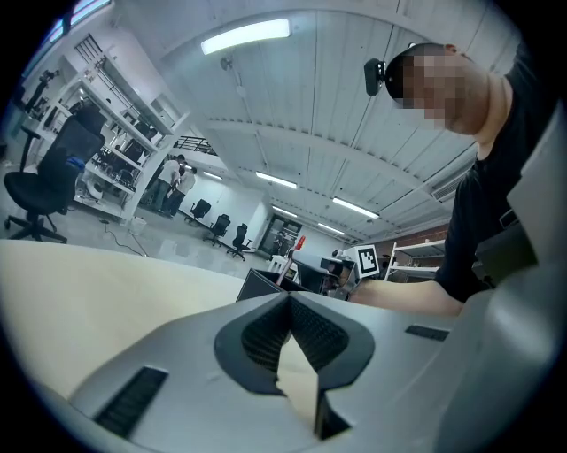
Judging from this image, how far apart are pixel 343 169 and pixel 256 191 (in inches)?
117.01

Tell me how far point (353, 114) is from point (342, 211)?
10.034 feet

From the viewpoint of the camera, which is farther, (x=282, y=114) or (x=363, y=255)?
(x=282, y=114)

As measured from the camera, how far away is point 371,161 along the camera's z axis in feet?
6.12

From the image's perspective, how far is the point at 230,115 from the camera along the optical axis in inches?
86.48

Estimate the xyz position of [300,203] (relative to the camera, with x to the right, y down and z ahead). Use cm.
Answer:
(54.9, -78.5, 478.5)

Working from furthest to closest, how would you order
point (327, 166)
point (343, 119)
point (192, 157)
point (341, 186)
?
1. point (192, 157)
2. point (341, 186)
3. point (327, 166)
4. point (343, 119)

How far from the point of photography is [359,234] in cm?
479.0

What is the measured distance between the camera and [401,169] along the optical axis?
5.771 ft

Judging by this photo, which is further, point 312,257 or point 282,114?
point 282,114

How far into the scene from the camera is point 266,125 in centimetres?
221.0

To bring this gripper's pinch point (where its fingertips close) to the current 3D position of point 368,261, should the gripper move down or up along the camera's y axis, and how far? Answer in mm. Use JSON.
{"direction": "down", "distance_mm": 24}

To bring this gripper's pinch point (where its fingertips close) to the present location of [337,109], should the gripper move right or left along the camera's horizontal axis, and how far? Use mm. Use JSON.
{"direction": "right", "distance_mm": 695}

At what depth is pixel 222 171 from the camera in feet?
14.22

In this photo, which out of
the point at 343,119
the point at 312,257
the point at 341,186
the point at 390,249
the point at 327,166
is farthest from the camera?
the point at 390,249

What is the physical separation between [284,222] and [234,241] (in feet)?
6.24

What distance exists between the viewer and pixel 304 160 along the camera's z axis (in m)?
2.79

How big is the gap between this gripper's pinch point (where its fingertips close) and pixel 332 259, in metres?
0.17

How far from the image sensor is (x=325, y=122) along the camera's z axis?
5.635 ft

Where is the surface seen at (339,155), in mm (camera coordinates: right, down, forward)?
(895, -1152, 1987)

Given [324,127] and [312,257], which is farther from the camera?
[324,127]

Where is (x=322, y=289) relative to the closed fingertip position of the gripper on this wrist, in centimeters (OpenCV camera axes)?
(6.8, 8.2, 14.7)

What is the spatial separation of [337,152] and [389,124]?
2.945 ft

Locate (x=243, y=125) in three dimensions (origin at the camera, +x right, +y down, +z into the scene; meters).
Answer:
(-0.868, -2.045, 2.309)

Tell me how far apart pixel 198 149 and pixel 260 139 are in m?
4.07

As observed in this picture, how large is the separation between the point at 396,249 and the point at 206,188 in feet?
20.03

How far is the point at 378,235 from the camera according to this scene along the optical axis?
4.35 metres
